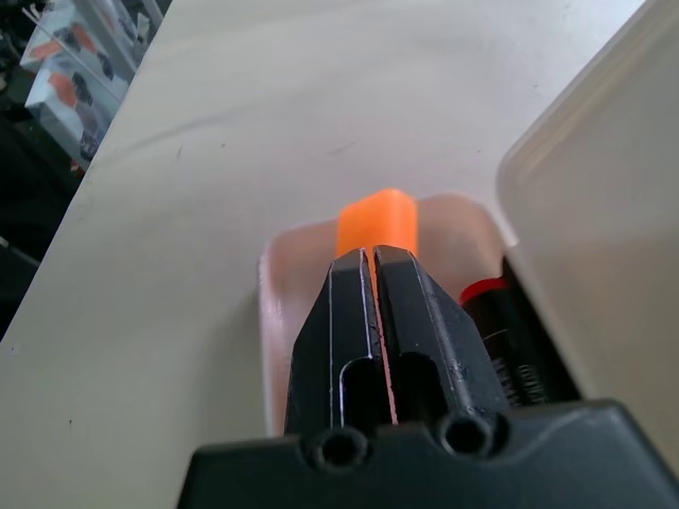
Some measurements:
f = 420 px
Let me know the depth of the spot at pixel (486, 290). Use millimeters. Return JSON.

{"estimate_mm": 130}

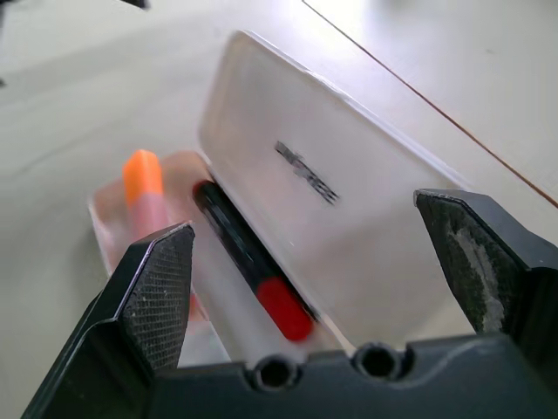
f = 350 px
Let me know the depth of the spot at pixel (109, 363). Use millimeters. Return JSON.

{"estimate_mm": 62}

